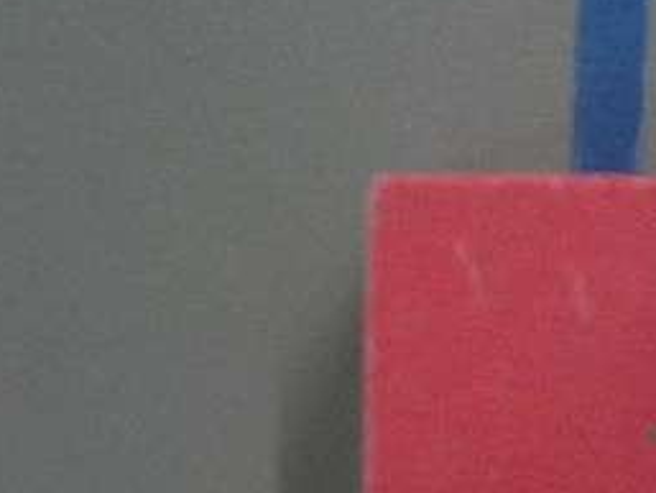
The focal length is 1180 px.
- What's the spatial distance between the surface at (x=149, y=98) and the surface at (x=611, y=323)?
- 8.5cm
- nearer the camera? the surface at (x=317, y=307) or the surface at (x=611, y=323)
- The surface at (x=611, y=323)
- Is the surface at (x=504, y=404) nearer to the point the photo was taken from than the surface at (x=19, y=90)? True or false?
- True
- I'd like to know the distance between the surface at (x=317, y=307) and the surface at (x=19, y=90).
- 5.5cm
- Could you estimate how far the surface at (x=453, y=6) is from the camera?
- 16.6cm
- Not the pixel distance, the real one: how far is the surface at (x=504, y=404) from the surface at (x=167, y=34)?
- 8.3cm
